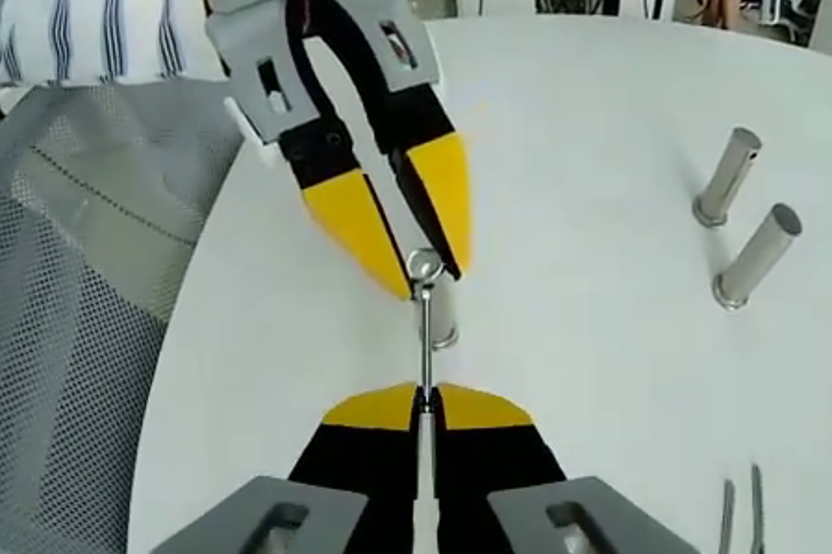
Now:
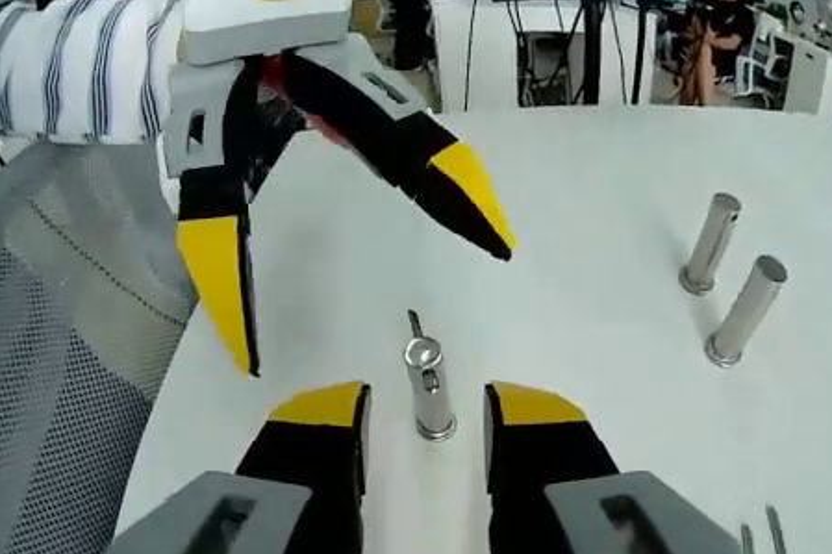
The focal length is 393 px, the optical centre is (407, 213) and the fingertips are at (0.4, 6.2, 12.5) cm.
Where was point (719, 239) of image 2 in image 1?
[736, 176]
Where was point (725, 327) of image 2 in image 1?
[734, 268]
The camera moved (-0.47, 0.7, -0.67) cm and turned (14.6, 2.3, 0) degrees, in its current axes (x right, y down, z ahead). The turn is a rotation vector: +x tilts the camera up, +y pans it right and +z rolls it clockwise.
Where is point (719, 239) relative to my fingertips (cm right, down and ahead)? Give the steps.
Match in image 1: (736, 176)
Lens distortion: too large to triangulate
Depth ≈ 17.6 cm
Right of the camera ≈ 18.2 cm
Down from the camera ≈ 1.5 cm
From the fingertips = (right, down, depth) - fingertips = (18.2, 1.5, 17.6) - (0.4, 6.2, 12.5) = (17.8, -4.7, 5.1) cm
If I closed now, would that point be between the fingertips? no
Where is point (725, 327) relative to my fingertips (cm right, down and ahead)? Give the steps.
Match in image 1: (734, 268)
Lens distortion: too large to triangulate
Depth ≈ 15.0 cm
Right of the camera ≈ 16.7 cm
Down from the camera ≈ 6.0 cm
From the fingertips = (right, down, depth) - fingertips = (16.7, 6.0, 15.0) - (0.4, 6.2, 12.5) = (16.3, -0.2, 2.5) cm
If I closed now, would that point be between the fingertips? no
